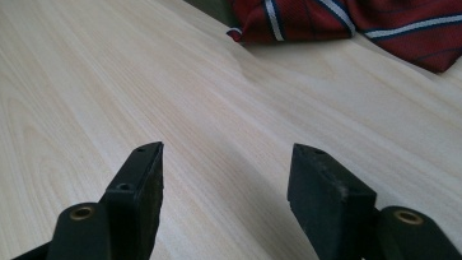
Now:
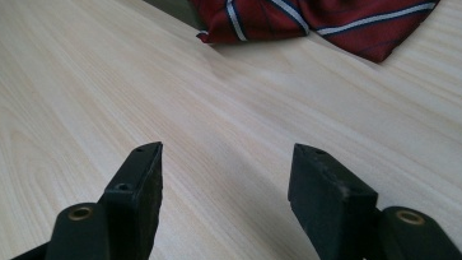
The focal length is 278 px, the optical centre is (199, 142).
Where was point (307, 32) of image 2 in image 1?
[353, 34]
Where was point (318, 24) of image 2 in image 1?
[367, 26]
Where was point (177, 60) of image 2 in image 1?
[203, 59]
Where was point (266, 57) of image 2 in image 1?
[304, 61]
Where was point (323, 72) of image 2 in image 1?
[370, 80]
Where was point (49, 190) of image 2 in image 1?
[62, 193]
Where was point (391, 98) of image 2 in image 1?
[452, 115]
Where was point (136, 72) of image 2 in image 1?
[158, 69]
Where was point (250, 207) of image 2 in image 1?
[283, 229]
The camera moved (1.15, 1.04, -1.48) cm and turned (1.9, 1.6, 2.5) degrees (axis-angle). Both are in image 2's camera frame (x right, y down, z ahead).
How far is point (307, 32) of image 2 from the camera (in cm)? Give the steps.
Same point in image 1: (353, 34)
Lens distortion: small
With the camera's turn undone = (353, 34) rotated by (-1.9, -1.6, -2.5) degrees = (337, 40)
Disparity in x = 337 - 307 = 30 px
Pixels from centre = 337 - 199 = 138 px
Depth = (focal length * move right - pixels from centre * move ahead) / disparity = (278 * 1.15 - 138 * (-1.48)) / 30 = (319.7 - (-204.24)) / 30 = 523.94 / 30 = 17.5 cm
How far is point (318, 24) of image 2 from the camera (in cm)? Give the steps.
Same point in image 1: (367, 26)
Lens distortion: small
With the camera's turn undone = (367, 26) rotated by (-1.9, -1.6, -2.5) degrees = (350, 32)
Disparity in x = 350 - 318 = 32 px
Pixels from centre = 350 - 199 = 151 px
Depth = (focal length * move right - pixels from centre * move ahead) / disparity = (278 * 1.15 - 151 * (-1.48)) / 32 = (319.7 - (-223.48)) / 32 = 543.18 / 32 = 17.0 cm
